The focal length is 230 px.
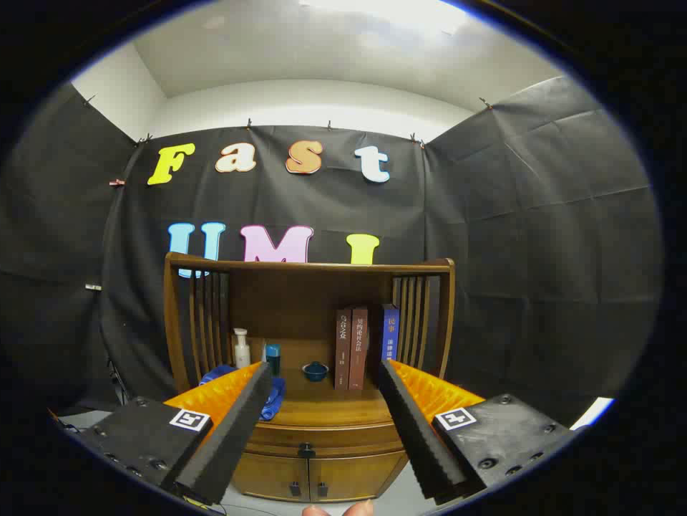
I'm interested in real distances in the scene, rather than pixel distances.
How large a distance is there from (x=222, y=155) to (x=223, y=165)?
92 mm

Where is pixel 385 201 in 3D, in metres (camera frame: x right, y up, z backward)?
(0.241, 0.371, -1.287)

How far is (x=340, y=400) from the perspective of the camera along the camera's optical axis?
475mm

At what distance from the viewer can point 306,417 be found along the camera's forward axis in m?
0.391

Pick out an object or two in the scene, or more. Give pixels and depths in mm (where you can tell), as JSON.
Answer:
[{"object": "blue cloth", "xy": [274, 398]}, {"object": "small dark bowl", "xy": [315, 371], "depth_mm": 594}, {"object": "white pump bottle", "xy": [240, 348], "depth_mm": 541}, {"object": "teal bottle", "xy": [272, 357], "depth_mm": 546}, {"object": "countertop", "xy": [328, 409], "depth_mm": 432}, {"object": "small dark knob", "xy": [305, 451]}]

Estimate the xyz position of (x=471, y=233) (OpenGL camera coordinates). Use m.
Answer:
(0.599, 0.133, -0.973)

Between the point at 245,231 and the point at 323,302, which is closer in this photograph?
the point at 323,302

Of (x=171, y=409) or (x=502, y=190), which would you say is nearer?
(x=171, y=409)

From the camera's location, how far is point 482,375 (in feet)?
2.421

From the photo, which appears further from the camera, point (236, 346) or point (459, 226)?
point (459, 226)

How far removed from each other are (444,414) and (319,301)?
65.7cm

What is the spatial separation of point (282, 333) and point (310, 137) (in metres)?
1.278

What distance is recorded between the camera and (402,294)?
2.072ft

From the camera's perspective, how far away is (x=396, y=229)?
1.261 m

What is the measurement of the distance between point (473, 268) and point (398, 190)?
0.685 m

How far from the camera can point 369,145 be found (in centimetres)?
135.0

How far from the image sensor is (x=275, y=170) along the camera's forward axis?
1172 millimetres

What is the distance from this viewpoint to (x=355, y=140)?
134.0 cm
